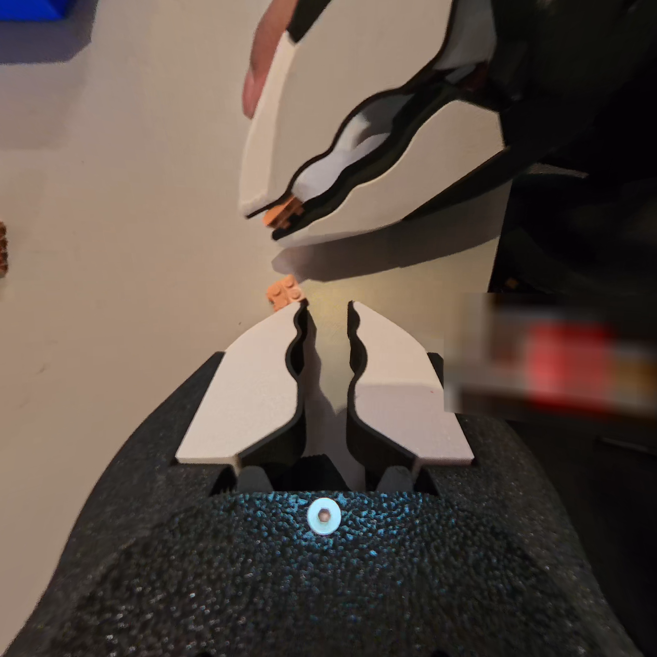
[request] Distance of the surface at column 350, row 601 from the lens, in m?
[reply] The depth is 0.040 m.
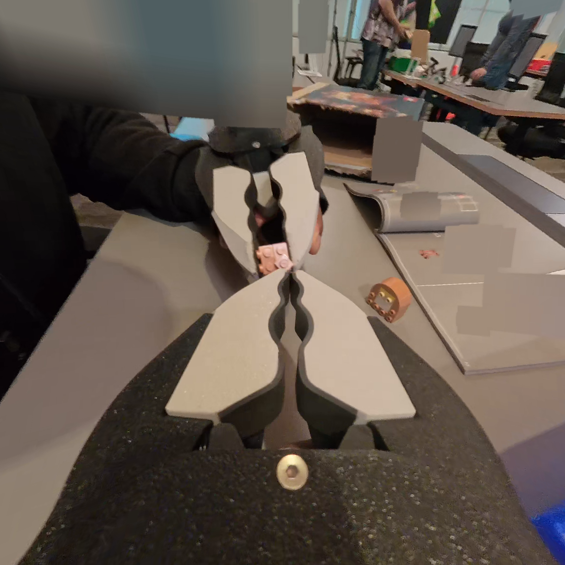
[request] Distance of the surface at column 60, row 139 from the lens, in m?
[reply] The depth is 0.300 m.
